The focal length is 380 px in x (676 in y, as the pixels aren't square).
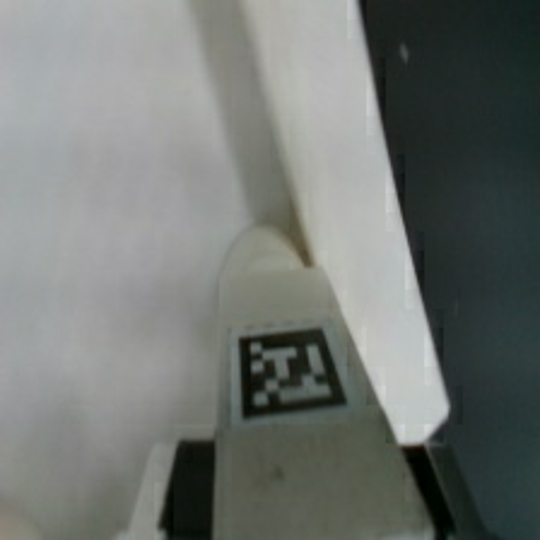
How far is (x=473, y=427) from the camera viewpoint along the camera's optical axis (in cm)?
16.6

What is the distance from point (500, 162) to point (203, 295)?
0.118m

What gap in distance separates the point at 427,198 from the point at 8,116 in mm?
148

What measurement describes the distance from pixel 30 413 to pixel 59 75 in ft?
0.230

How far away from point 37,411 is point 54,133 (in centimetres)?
5.8

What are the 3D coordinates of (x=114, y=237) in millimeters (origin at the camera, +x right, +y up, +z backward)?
(-56, 6, -134)

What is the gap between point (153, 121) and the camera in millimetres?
130

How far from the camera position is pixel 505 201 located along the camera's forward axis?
15.1 cm

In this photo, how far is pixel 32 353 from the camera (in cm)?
13.7

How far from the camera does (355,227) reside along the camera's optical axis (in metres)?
0.114

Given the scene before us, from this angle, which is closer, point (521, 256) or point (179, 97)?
point (179, 97)

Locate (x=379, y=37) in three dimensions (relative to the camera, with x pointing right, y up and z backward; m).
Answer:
(0.037, 0.045, -0.135)

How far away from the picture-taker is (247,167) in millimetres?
136

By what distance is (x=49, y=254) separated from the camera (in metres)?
0.132

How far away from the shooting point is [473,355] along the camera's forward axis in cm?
16.0

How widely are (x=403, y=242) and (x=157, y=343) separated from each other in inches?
3.51

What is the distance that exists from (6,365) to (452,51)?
173 mm

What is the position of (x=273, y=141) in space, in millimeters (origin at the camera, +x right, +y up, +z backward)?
(0, 25, -136)

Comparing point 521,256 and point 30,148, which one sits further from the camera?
point 521,256

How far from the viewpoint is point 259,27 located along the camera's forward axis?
0.336 ft
